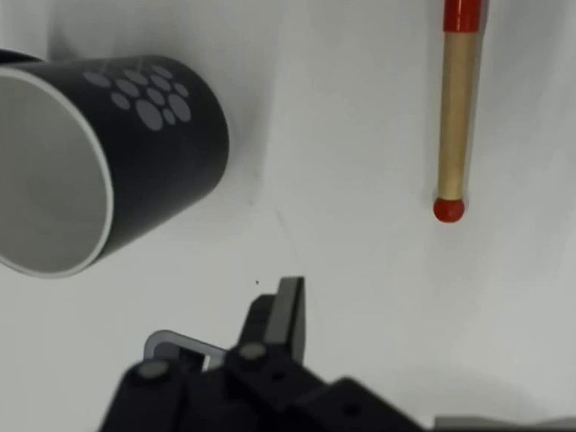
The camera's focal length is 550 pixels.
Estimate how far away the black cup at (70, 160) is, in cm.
21.4
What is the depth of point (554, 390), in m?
0.29
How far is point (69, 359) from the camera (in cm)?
36.8
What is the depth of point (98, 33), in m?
0.28
